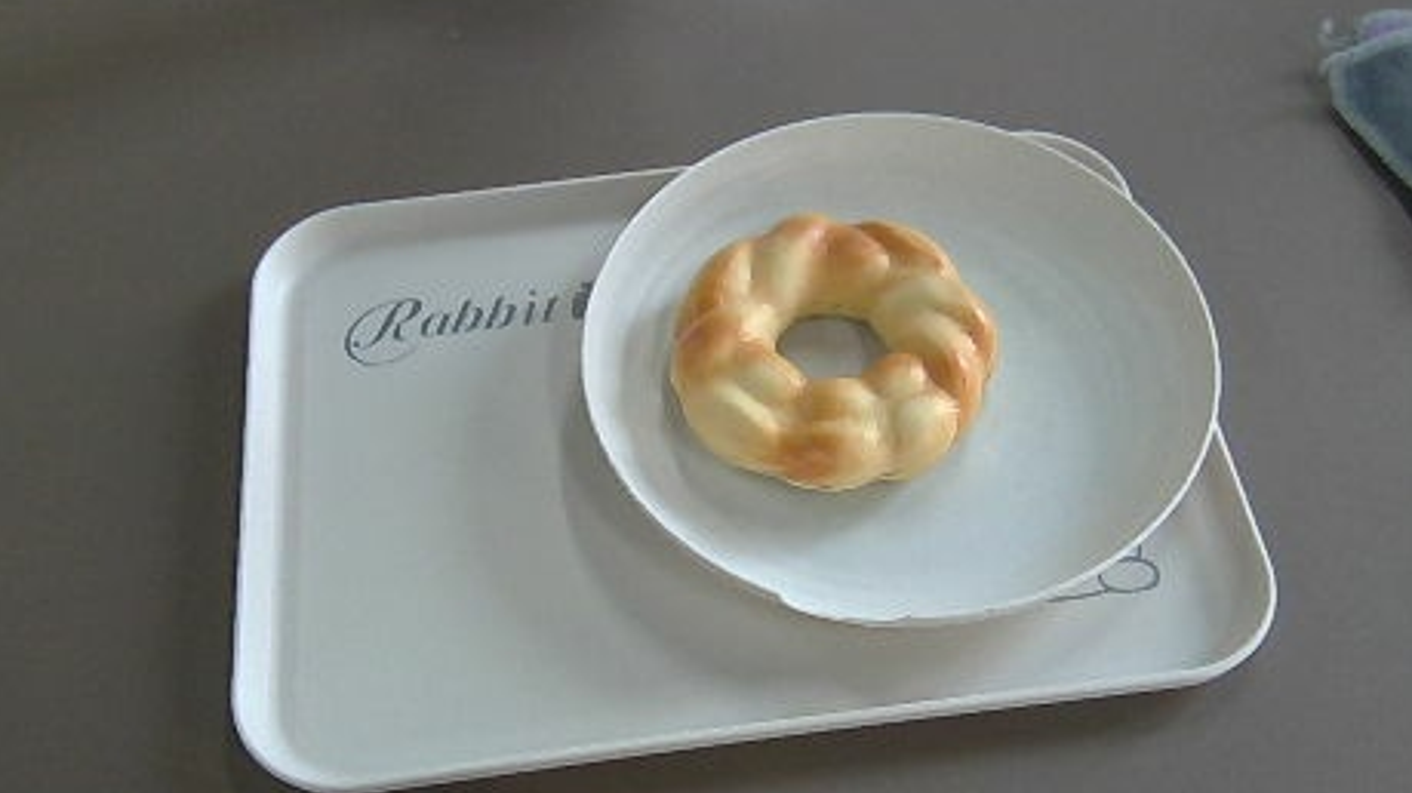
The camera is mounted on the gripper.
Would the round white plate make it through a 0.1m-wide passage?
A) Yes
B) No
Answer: B
